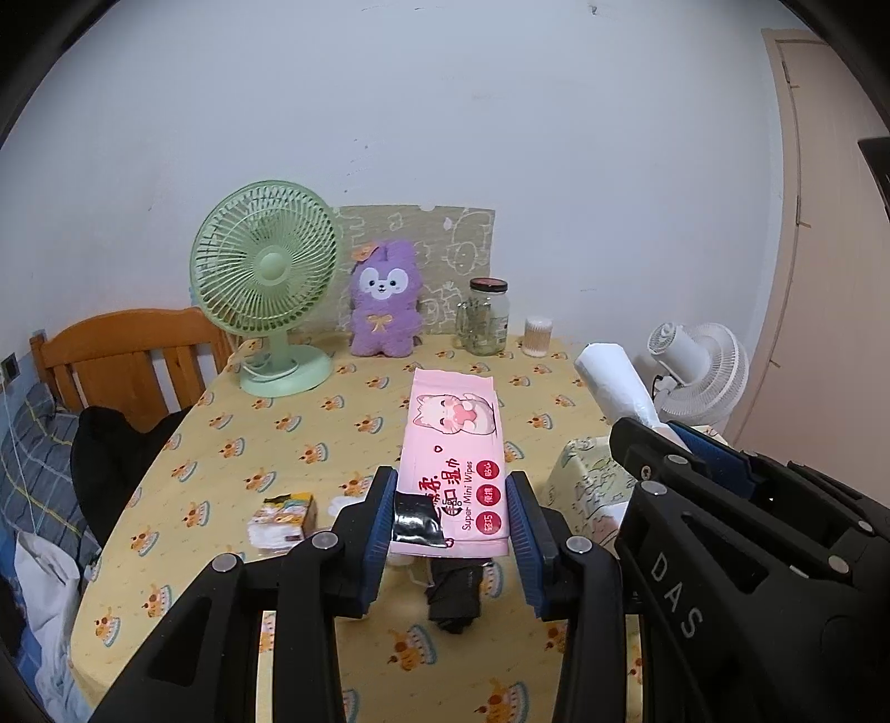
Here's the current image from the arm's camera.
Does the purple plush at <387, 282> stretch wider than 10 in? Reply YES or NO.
NO

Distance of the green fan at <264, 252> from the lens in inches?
The camera is separated from the green fan at <264, 252> by 14.1 in.

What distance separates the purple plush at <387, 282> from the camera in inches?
The camera sees the purple plush at <387, 282> at a depth of 23.6 in.

